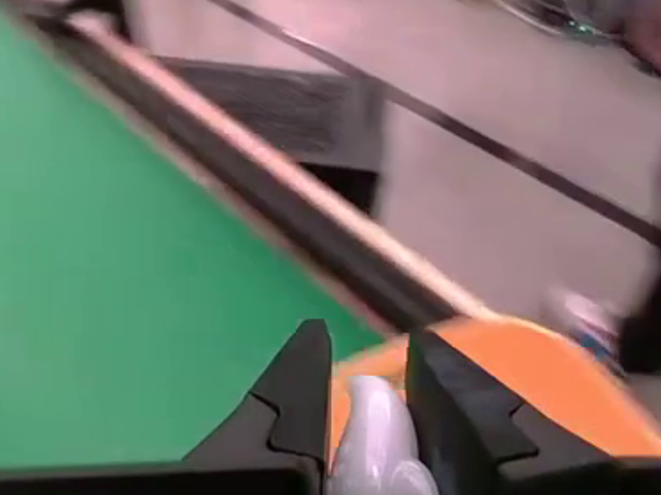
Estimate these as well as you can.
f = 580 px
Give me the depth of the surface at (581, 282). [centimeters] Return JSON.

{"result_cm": 146.1}

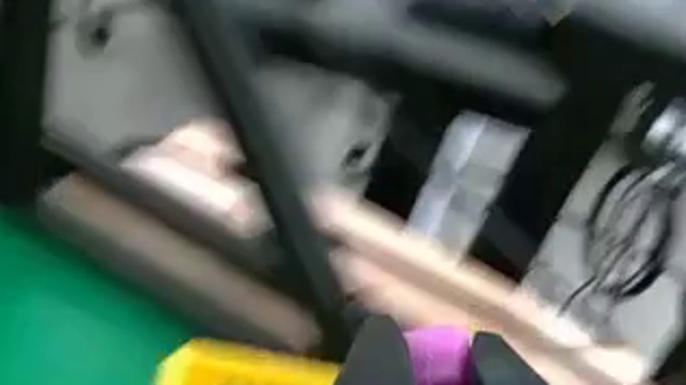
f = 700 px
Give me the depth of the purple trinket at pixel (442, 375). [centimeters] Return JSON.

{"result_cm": 9.0}

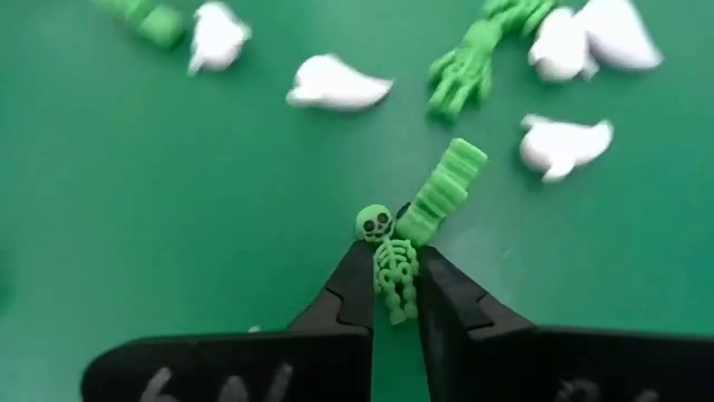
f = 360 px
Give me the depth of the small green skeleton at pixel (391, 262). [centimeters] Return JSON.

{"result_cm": 11.0}

